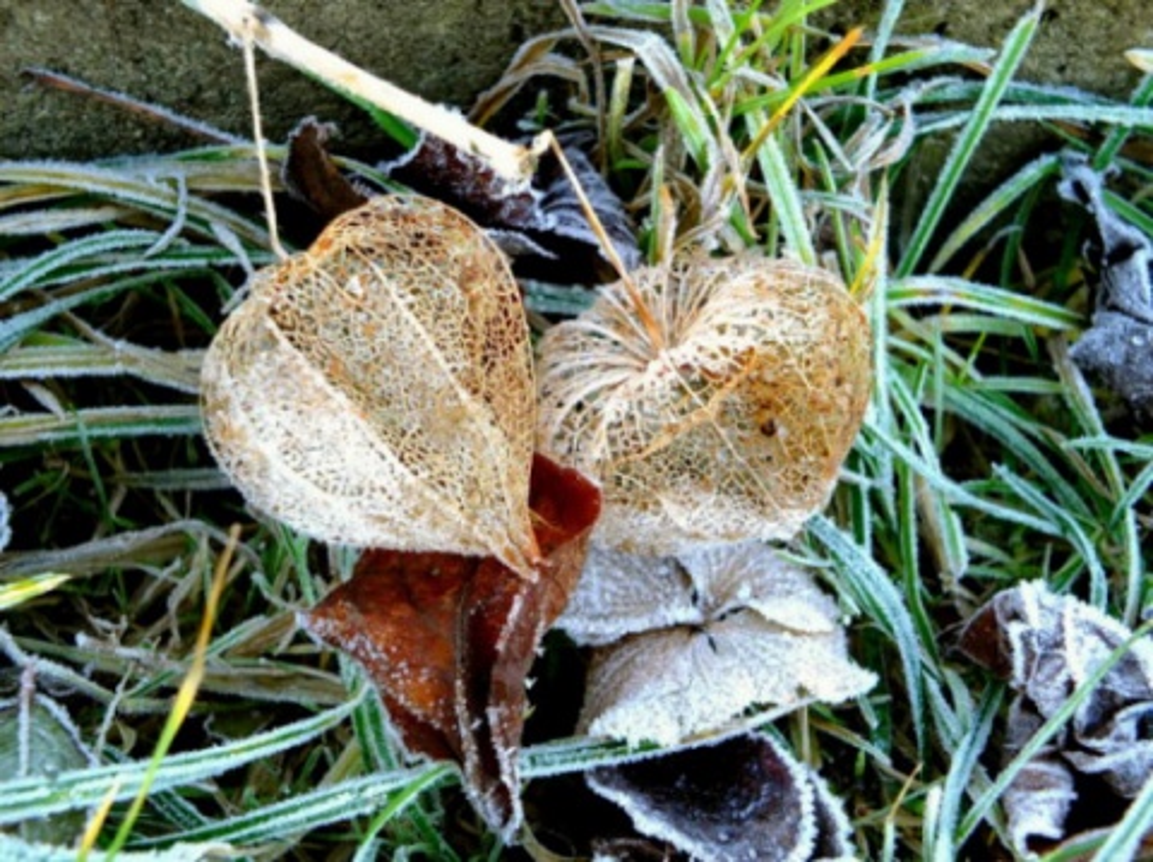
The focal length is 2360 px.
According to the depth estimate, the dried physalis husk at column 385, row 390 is 31.8 cm from the camera.
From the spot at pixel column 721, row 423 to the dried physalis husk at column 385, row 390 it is 4.8 cm.
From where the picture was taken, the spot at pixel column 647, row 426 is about 32.6 cm away.
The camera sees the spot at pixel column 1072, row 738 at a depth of 35.2 cm.
